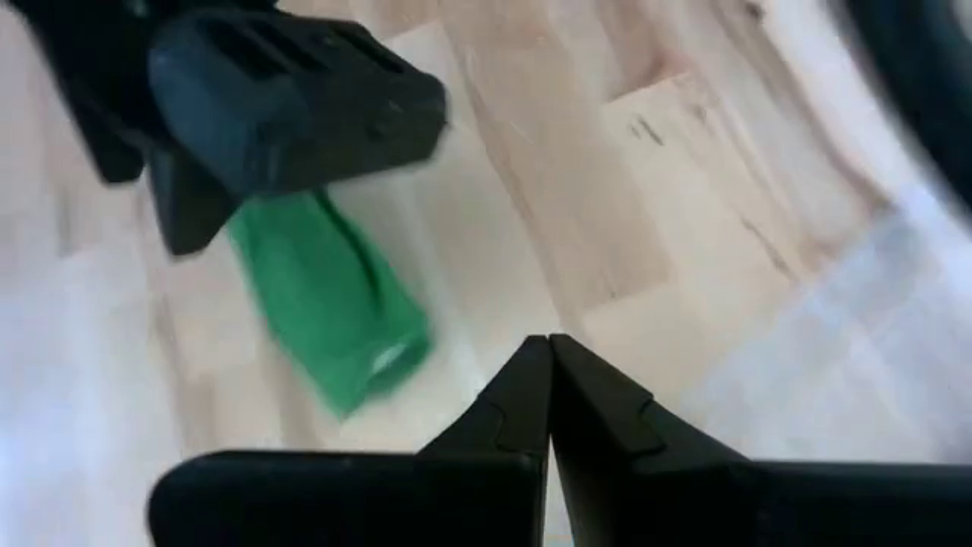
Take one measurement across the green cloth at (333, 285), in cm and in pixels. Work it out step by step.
Physical span ≈ 5.0 cm
Endpoints: (272, 331), (377, 253)
Apparent span = √((377 − 272)² + (331 − 253)²) = 131 px
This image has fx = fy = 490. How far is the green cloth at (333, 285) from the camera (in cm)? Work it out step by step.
Depth = focal length × physical span / apparent span = 490 × 5.0 / 131 = 18.7 cm
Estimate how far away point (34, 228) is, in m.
0.256
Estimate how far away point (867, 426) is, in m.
0.176
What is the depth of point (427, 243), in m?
0.220
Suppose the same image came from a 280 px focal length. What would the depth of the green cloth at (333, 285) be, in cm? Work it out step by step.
Depth = focal length × physical span / apparent span = 280 × 5.0 / 131 = 10.7 cm
